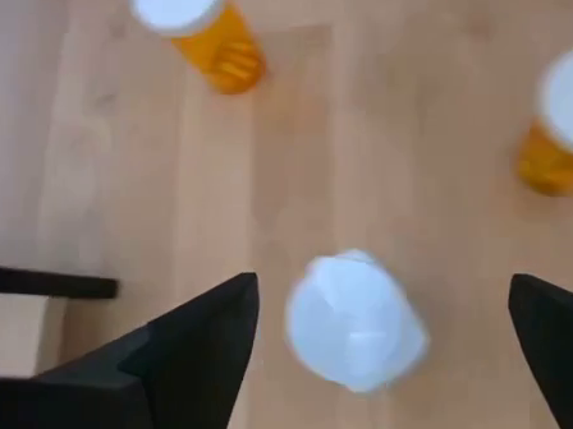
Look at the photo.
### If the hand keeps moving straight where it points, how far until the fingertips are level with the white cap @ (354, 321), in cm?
1.4 centimetres

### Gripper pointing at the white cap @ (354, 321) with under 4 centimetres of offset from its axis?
yes

